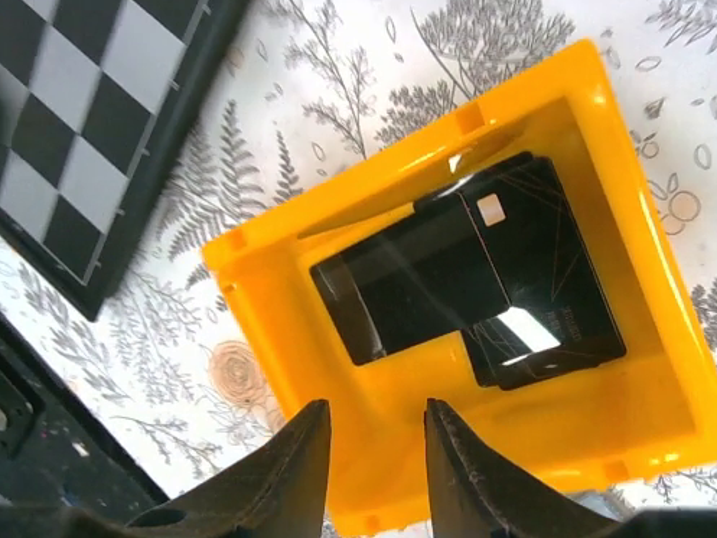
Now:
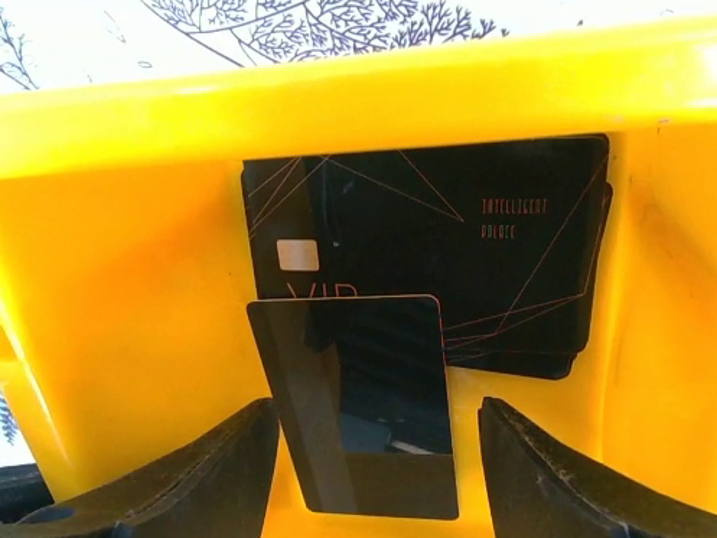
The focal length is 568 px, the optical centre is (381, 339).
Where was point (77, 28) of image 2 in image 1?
[370, 22]
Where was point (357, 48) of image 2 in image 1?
hidden
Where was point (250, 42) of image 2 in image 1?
[467, 70]
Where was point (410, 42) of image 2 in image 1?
hidden
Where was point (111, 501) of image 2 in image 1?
on the gripper
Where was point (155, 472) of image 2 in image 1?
on the gripper
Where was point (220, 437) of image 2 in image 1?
on the gripper
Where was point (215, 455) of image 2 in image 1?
on the gripper
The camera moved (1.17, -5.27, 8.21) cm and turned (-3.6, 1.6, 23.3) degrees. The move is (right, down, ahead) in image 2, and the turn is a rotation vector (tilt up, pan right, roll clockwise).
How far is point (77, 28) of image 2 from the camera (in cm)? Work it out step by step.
Match in image 1: (370, 22)
Lens distortion: small
Without the rotation = (370, 22) rotated by (3.6, -1.6, -23.3) degrees = (217, 8)
Disparity in x = 217 - 77 = 140 px
Pixels from centre = 217 - 381 = -164 px
Depth = (focal length * move right - pixels from centre * move ahead) / disparity = (568 * 1.17 - (-164) * 8.21) / 140 = (664.56 - (-1346.44)) / 140 = 2011 / 140 = 14.4 cm
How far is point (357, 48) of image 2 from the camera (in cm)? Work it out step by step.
Match in image 1: hidden, so can't triangulate
Depth ≈ 13.1 cm
